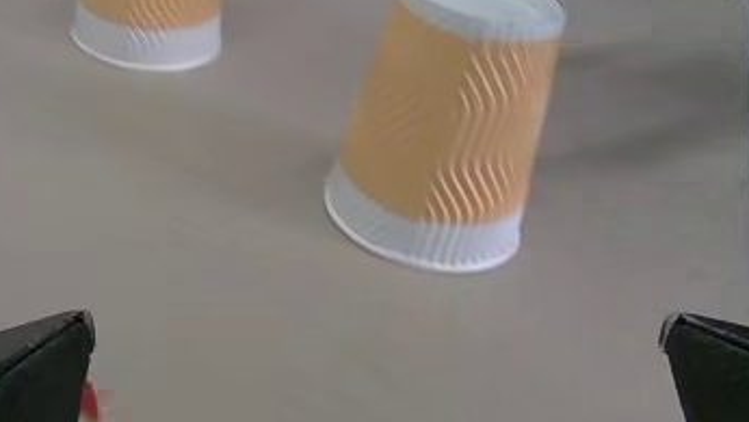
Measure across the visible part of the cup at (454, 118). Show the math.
Actual size: about 6.0 cm
Edge pixels: (361, 100), (539, 136)
Apparent size = sqrt((539 - 361)^2 + (136 - 100)^2) = 182 px
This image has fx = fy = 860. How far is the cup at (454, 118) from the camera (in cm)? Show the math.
Depth = focal length * actual size / apparent size = 860 * 6.0 / 182 = 28.4 cm
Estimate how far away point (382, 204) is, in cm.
29.4
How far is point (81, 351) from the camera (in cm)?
9.8
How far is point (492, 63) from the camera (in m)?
0.263
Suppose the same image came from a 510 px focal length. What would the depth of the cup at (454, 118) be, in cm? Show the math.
Depth = focal length * actual size / apparent size = 510 * 6.0 / 182 = 16.8 cm
